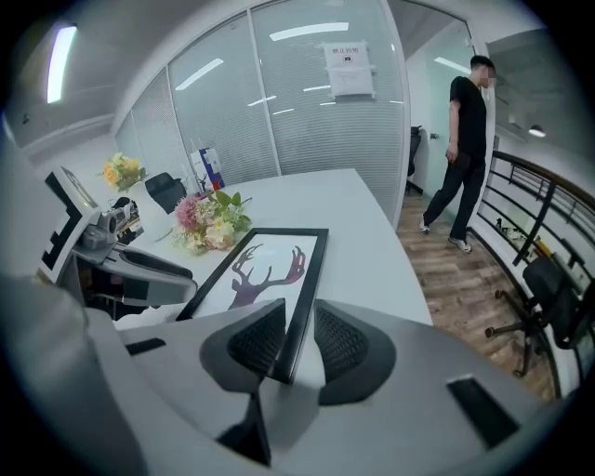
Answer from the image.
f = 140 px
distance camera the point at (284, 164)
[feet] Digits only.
4
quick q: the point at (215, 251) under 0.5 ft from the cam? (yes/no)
no
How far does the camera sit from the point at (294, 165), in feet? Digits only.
4
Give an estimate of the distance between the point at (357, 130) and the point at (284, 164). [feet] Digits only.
2
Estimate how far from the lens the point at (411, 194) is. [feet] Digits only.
7
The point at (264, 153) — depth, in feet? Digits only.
4
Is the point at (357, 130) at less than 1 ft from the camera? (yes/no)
no
